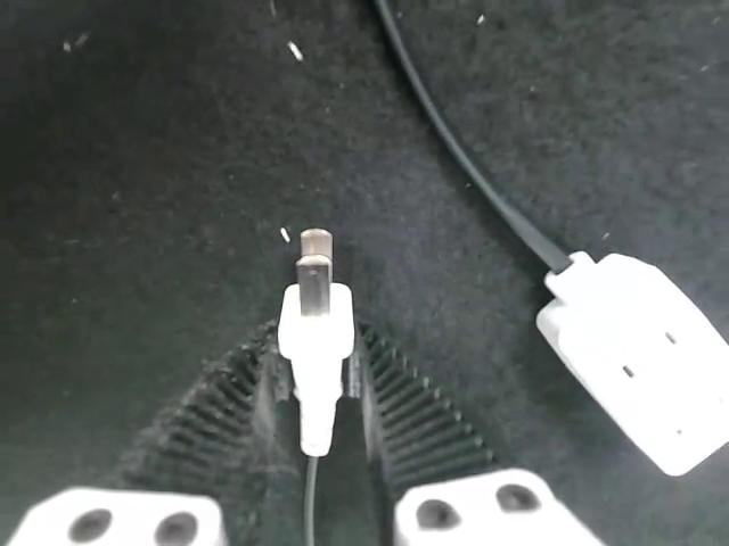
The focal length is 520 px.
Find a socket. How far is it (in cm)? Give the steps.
Location: (638, 358)
Edge pixels: (593, 396), (697, 306)
Size in pixels = sqrt((697 - 593)^2 + (396 - 306)^2) = 138 px
Real size: about 3.0 cm
Distance from the camera = focal length * real size / size in pixels = 520 * 3.0 / 138 = 11.3 cm
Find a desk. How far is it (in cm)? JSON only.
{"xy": [138, 137], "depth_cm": 11.4}
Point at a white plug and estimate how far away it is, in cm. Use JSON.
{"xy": [310, 320], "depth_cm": 11.0}
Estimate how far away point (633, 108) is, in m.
0.120
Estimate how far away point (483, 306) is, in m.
0.130
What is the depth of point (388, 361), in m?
0.111
